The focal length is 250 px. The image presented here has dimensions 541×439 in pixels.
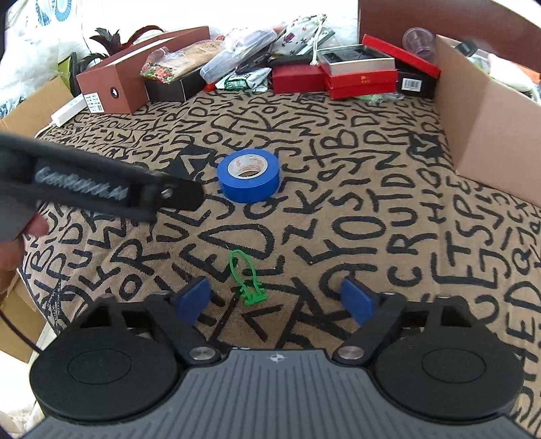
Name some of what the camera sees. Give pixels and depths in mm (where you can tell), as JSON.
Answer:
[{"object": "white power strip", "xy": [69, 110]}, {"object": "small green plastic clip", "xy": [246, 280], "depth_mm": 167}]

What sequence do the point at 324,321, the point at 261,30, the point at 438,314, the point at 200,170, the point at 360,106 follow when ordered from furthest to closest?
the point at 261,30
the point at 360,106
the point at 200,170
the point at 324,321
the point at 438,314

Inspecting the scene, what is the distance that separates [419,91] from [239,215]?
0.37 meters

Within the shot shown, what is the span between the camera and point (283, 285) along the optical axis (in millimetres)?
163

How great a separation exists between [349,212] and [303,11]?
1.566 ft

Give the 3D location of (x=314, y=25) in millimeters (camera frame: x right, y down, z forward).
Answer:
(67, -357, 357)

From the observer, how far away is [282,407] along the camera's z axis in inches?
1.55

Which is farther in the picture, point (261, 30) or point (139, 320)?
point (261, 30)

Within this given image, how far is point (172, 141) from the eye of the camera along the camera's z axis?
292 millimetres

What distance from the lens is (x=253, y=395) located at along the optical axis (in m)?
0.04

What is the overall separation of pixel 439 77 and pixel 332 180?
0.30 meters

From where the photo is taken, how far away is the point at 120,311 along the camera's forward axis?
2.82 inches

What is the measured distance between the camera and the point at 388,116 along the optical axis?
0.993 feet

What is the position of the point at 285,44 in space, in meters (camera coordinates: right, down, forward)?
(0.015, -0.331, 0.391)

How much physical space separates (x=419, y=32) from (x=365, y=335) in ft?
1.68

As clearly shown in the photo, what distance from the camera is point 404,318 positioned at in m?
0.08

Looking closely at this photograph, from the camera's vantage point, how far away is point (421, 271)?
6.25 inches

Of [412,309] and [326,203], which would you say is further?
[326,203]
